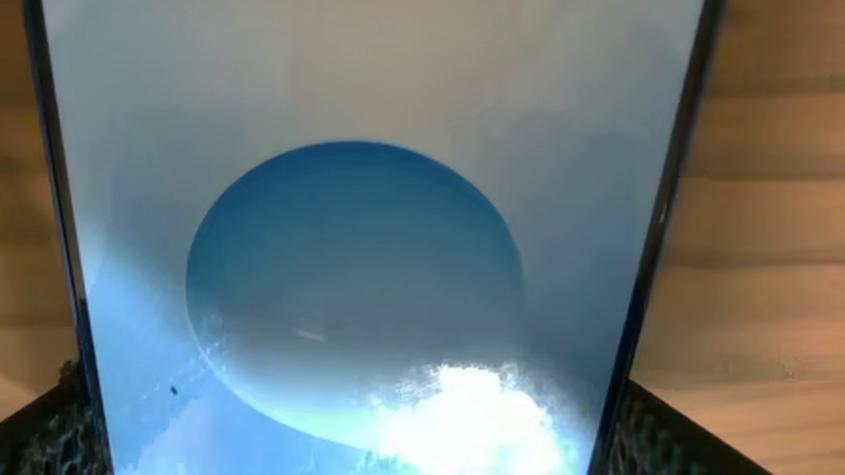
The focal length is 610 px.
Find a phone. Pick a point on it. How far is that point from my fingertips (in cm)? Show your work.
Where the fingertips would meet: pixel (348, 417), depth ≈ 9.5 cm
Phone: pixel (372, 62), depth ≈ 6.6 cm
Forward = object depth - fingertip depth = 6.6 - 9.5 = -2.9 cm
Right of the fingertips ≈ 0.3 cm
Down from the fingertips ≈ -4.9 cm
Total distance = √(forward² + right² + down²) = √((-2.9)² + 0.3² + (-4.9)²) = 5.7 cm
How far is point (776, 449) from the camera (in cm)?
9.7
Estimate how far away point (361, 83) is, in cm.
6.7
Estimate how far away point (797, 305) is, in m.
0.09
